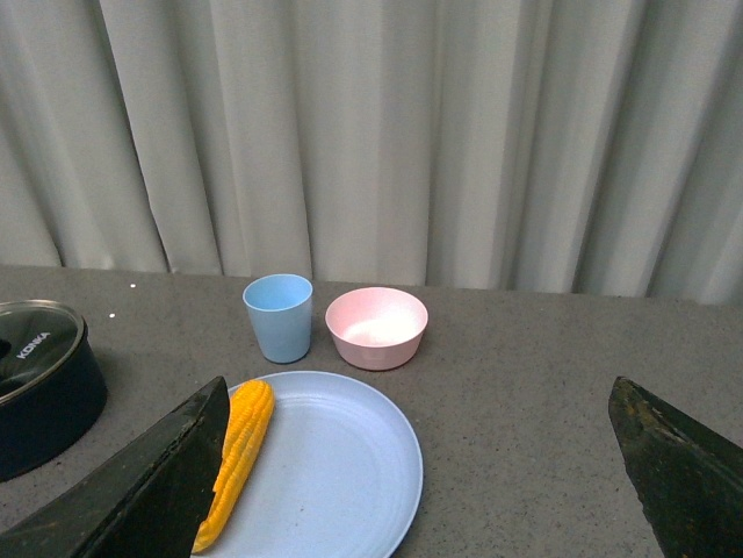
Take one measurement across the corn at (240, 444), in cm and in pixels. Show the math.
Actual size ≈ 14.1 cm
Opposite edges: (218, 535), (257, 380)
Size in the image = √((257 - 218)² + (535 - 380)²) = 160 px
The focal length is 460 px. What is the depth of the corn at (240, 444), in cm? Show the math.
Depth = focal length · actual size / size in the image = 460 · 14.1 / 160 = 40.5 cm
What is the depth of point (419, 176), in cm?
61.5
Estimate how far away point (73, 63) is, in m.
0.560
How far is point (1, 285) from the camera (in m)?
0.710
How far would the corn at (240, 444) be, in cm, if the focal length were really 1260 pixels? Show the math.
Depth = focal length · actual size / size in the image = 1260 · 14.1 / 160 = 111.0 cm
